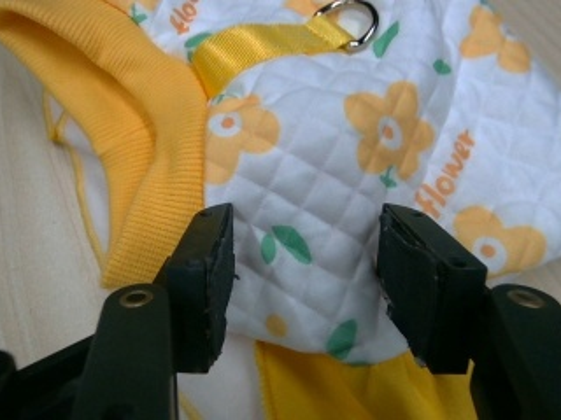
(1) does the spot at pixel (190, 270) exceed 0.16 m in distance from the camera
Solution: No.
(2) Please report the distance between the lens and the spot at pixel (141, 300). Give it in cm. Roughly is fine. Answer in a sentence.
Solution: From the viewpoint of this photo, the spot at pixel (141, 300) is 6 cm away.
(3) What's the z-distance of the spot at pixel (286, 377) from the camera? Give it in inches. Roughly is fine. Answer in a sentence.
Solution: The spot at pixel (286, 377) sits 5 in from the camera.
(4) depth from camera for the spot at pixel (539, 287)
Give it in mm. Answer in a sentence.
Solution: From where the picture was taken, the spot at pixel (539, 287) is about 138 mm away.
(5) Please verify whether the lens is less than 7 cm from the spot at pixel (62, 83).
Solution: No.
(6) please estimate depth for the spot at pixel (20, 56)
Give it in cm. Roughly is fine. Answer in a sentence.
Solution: The spot at pixel (20, 56) lies at roughly 12 cm from the camera.
